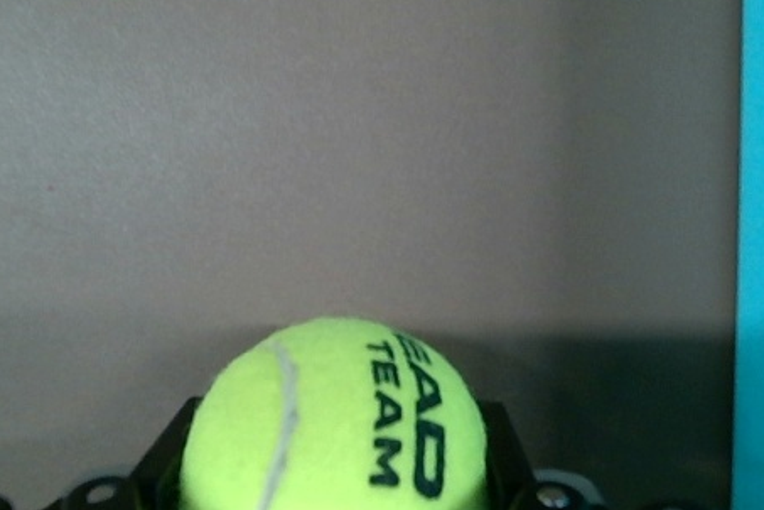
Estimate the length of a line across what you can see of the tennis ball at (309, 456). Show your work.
Real span ≈ 5.7 cm
Edges: (182, 456), (486, 456)
Span in pixels = 486 - 182 = 304 px
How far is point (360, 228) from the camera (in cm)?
16.9
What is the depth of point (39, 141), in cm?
16.6
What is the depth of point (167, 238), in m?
0.166
